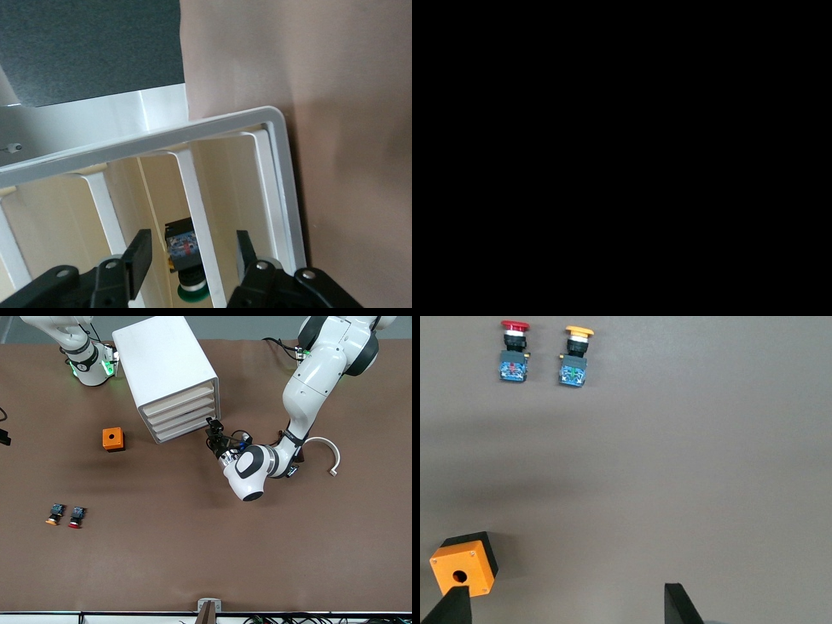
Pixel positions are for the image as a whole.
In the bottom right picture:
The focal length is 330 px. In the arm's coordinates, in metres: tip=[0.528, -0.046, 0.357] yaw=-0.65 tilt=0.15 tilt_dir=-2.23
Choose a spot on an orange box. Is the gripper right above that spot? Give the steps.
Orange box: pixel (465, 564)
Where the gripper would land: (579, 448)
Error right in the image: about -0.173 m
Error up in the image: about -0.161 m
Image right, in the arm's axes = (cos(yaw), sin(yaw)) = (cos(-0.65), sin(-0.65)) = (0.796, -0.605)
Image up, in the arm's axes = (-sin(yaw), cos(yaw)) = (0.605, 0.796)
Move = error right * image right + error up * image up = -0.173 * (0.796, -0.605) + (-0.161) * (0.605, 0.796) = (-0.235, -0.023) m
New position = tip + move = (0.528, -0.046) + (-0.235, -0.023) = (0.293, -0.069) m
Distance to move = sqrt((-0.235)^2 + (-0.023)^2) = 0.236 m
Lined up (within 0.02 m)? 0.236 >= 0.02, so no
